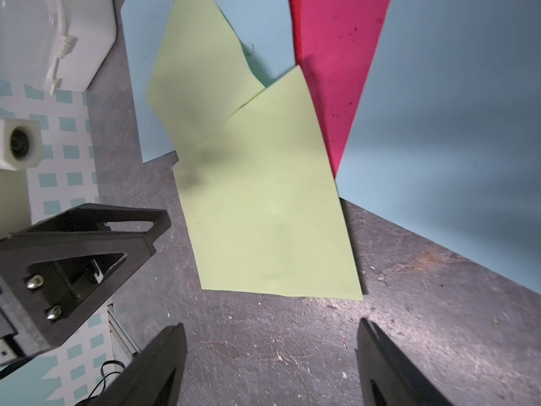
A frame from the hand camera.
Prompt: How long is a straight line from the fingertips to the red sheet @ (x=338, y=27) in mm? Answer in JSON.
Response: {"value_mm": 165}

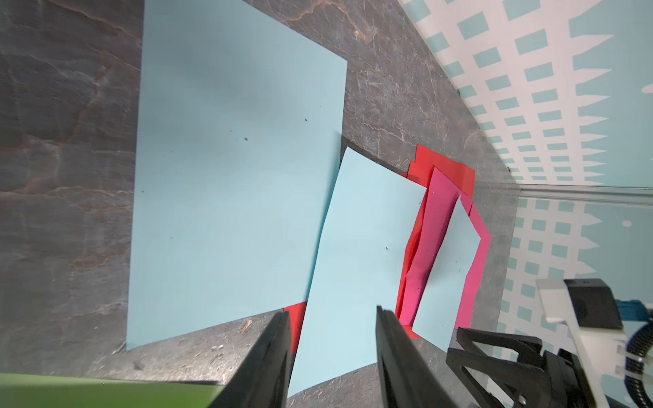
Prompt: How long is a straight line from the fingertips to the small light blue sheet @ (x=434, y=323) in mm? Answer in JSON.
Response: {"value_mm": 347}

